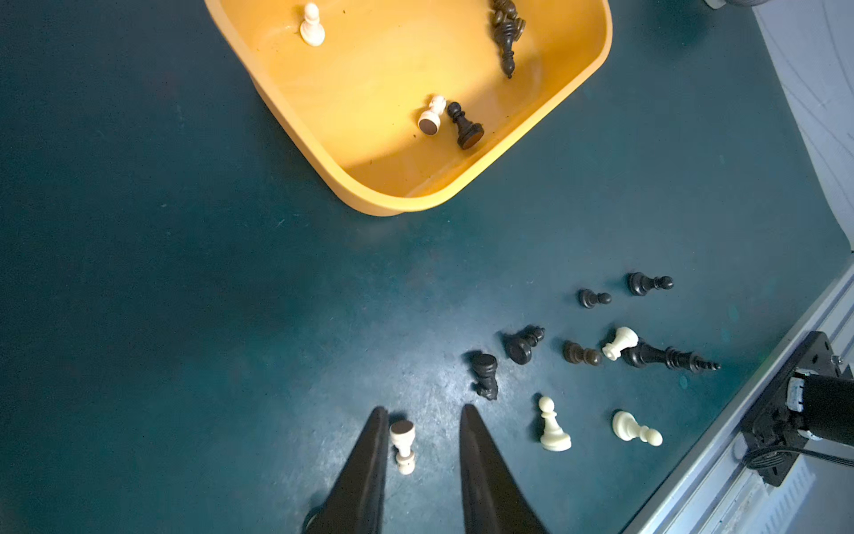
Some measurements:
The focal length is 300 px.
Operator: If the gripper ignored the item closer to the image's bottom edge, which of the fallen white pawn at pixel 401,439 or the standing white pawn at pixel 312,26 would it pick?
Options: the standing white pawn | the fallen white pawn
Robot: the standing white pawn
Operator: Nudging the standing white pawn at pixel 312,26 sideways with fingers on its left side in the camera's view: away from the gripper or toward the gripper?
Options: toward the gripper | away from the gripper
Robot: toward the gripper
